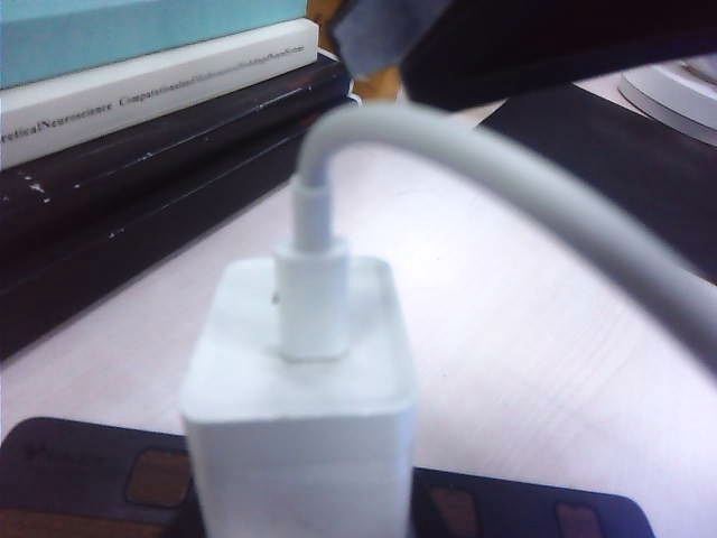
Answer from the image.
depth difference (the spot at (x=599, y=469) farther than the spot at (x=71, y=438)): 77 millimeters
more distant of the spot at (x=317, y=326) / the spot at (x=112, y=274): the spot at (x=112, y=274)
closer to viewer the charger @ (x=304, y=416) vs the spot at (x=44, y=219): the charger @ (x=304, y=416)
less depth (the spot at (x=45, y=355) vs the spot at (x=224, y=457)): the spot at (x=224, y=457)
